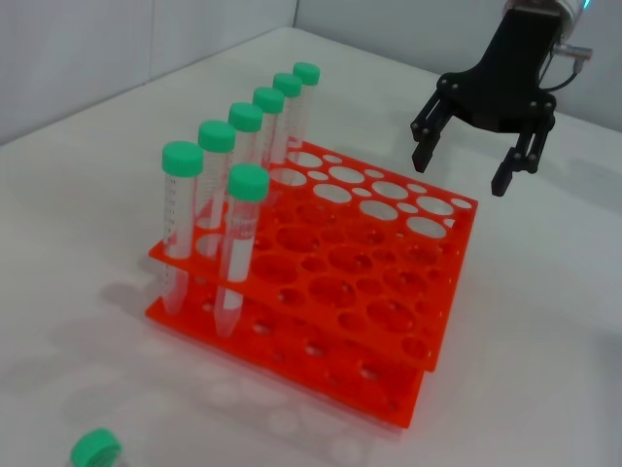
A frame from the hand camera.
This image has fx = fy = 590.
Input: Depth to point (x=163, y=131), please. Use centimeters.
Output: 56.2 cm
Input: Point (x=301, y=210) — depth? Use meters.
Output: 0.412 m
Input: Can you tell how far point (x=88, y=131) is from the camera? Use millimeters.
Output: 532 mm
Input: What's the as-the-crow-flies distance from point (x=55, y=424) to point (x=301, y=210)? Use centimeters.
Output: 20.2 cm
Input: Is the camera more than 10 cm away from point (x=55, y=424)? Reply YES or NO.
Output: YES
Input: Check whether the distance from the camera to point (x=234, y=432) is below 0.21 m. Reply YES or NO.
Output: NO
